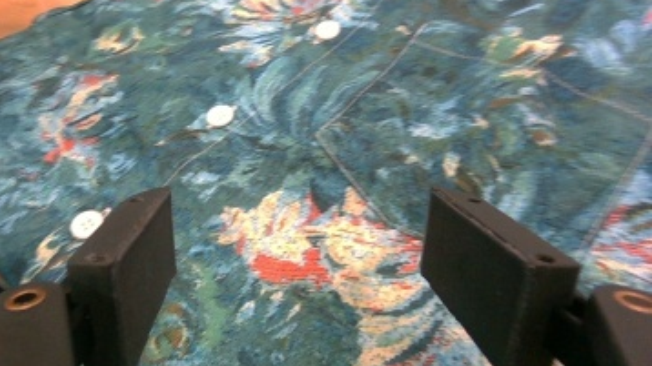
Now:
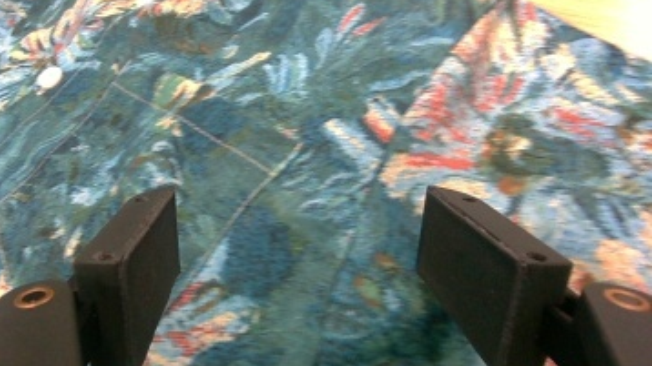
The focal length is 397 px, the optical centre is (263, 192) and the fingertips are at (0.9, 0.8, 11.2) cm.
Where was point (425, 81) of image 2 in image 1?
out of view
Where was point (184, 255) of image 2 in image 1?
[582, 184]
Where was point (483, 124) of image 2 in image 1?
out of view
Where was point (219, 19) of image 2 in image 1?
[485, 4]
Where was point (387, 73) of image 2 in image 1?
out of view
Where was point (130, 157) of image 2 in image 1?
[478, 100]
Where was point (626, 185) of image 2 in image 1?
out of view
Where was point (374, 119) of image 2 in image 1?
out of view
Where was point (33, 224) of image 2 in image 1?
[377, 150]
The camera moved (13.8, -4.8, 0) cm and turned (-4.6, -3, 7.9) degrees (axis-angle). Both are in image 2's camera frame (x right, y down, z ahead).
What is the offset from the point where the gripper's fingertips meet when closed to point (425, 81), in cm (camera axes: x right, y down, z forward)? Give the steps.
Match in image 1: out of view, so can't triangulate
Depth by eye ≈ 13.1 cm
Right of the camera = (x - centre x) * depth / focal length = (425 - 263) * 13.1 / 397 = 5.3 cm
Down from the camera = (y - centre y) * depth / focal length = (81 - 192) * 13.1 / 397 = -3.7 cm
From the fingertips = (right, down, depth) - fingertips = (5.3, -3.7, 13.1) - (0.9, 0.8, 11.2) = (4.4, -4.5, 1.9) cm
Would closing now pinch that exact spot? no
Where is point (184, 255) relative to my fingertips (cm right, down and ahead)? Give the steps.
Match in image 1: (582, 184)
Lens distortion: small
With the camera's turn undone = (582, 184) rotated by (4.6, 3, -7.9) degrees = (614, 103)
Parallax in x = 614 - 184 = 430 px
Pixels from centre = 614 - 263 = 351 px
Depth = (focal length * move right - pixels from centre * move ahead) / parallax = (397 * 13.8 - 351 * 0) / 430 = (5478.6 - 0) / 430 = 5478.6 / 430 = 12.7 cm
Right of the camera = (x - centre x) * depth / focal length = (184 - 263) * 12.7 / 397 = -2.5 cm
Down from the camera = (y - centre y) * depth / focal length = (255 - 192) * 12.7 / 397 = 2.0 cm
From the fingertips = (right, down, depth) - fingertips = (-2.5, 2.0, 12.7) - (0.9, 0.8, 11.2) = (-3.4, 1.2, 1.5) cm
Would closing now pinch that exact spot? maybe
